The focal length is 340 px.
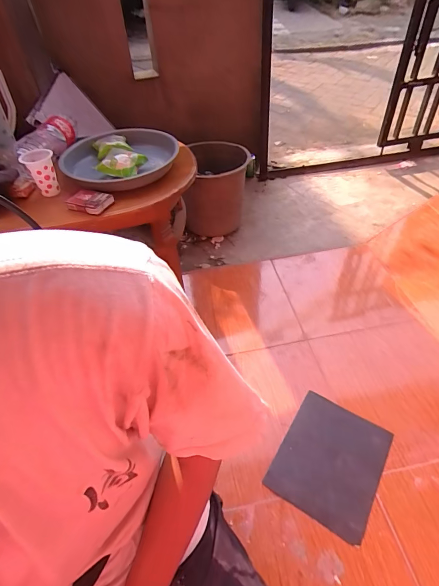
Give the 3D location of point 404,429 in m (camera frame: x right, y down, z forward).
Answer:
(0.474, 0.348, 0.876)

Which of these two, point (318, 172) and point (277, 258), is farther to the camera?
point (318, 172)

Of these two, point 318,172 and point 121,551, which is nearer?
point 121,551

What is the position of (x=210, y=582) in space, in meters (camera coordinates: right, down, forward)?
(-0.011, 0.373, 0.441)

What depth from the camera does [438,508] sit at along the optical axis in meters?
0.756

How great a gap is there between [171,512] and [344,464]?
0.570 meters

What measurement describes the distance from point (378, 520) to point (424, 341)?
0.539 meters

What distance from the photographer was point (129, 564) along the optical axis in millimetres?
426

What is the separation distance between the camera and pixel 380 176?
1.933 m

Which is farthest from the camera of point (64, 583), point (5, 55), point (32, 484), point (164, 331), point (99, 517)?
point (5, 55)

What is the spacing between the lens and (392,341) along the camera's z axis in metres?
1.048

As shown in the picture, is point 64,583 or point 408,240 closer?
point 64,583

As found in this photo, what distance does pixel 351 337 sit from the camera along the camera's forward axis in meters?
1.074

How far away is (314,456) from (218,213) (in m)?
1.048

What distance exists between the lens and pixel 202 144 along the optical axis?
5.131 feet

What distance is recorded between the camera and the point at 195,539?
0.473m

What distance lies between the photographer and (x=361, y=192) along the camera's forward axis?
1810 mm

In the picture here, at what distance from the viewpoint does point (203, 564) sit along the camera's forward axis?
1.493ft

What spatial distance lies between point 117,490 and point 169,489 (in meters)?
0.120

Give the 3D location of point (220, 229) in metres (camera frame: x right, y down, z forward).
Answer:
(0.003, -0.289, 1.560)

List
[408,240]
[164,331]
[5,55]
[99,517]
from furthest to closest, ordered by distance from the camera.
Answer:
[408,240], [5,55], [99,517], [164,331]

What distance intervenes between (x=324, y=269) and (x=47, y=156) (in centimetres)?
98.4

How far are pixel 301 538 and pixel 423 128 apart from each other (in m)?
2.432
